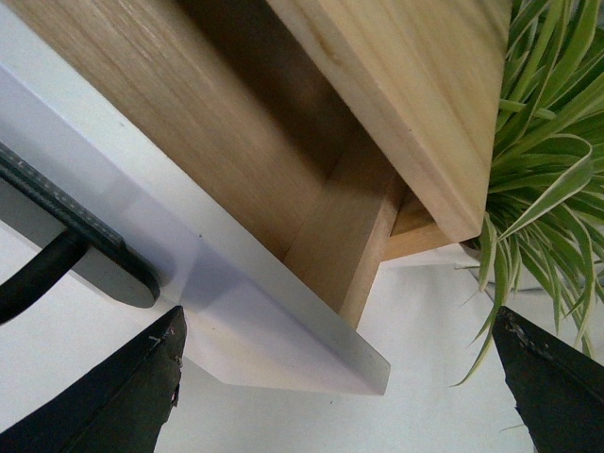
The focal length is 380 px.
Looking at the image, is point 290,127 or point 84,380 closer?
point 84,380

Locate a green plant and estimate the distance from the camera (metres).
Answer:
(547, 152), 0.250 metres

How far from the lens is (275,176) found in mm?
196

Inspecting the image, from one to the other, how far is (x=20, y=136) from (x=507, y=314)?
11.7 centimetres

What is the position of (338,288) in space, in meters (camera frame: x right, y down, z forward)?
(0.013, 0.020, 0.134)

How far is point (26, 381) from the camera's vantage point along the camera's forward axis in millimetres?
202

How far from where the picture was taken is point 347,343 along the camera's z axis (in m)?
0.101

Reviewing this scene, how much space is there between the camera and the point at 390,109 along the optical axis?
112 millimetres

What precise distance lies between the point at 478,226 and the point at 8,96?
0.434 ft

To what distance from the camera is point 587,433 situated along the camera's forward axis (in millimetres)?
72

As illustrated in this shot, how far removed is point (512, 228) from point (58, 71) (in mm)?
184

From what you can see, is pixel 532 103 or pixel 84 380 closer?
pixel 84 380

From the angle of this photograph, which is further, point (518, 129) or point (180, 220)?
point (518, 129)

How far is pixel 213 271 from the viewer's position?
88mm

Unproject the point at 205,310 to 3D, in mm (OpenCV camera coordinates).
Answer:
(-28, 22, 107)

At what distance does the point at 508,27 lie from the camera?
24.9 centimetres

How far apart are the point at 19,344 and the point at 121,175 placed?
0.637 ft

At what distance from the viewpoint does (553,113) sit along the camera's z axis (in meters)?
0.257
